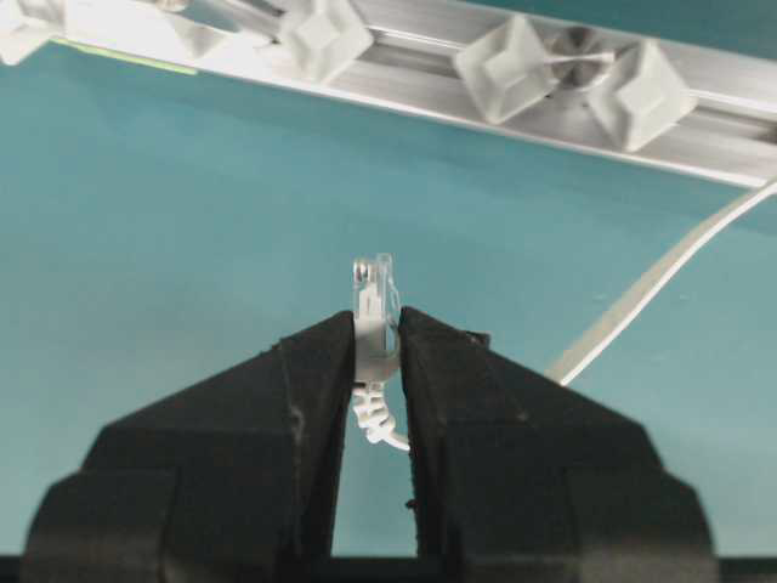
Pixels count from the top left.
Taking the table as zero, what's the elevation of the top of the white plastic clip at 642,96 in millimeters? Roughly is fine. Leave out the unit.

37

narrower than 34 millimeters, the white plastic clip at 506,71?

yes

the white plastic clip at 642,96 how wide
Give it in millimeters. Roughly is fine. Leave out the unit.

21

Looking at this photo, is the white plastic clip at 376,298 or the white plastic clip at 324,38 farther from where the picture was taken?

white plastic clip at 324,38

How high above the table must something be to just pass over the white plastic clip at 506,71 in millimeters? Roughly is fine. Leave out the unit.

37

